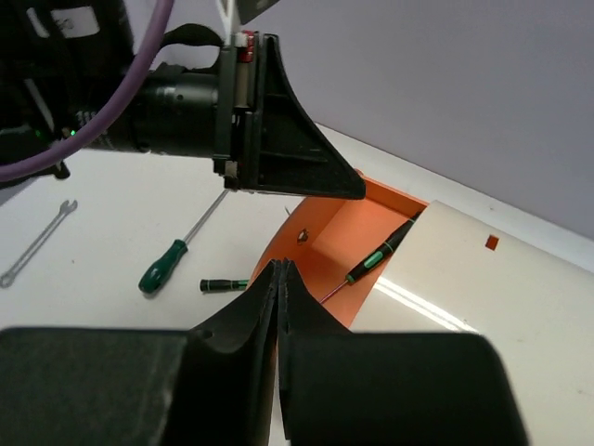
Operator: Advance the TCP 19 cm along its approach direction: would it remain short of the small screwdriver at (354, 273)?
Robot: No.
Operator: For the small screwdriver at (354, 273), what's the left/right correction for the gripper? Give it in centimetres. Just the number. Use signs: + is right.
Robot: 6
